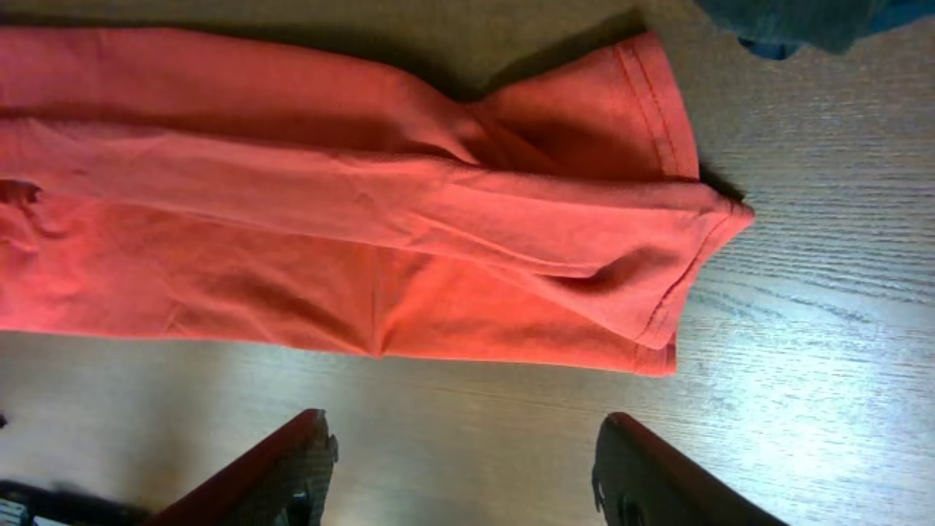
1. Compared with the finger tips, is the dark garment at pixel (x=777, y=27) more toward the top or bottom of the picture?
top
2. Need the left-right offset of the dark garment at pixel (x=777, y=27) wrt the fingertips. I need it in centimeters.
right: 9.1
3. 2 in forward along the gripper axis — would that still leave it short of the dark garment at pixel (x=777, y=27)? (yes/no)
yes
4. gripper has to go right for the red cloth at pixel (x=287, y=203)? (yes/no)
no
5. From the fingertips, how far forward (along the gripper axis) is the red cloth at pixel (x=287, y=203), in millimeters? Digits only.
155
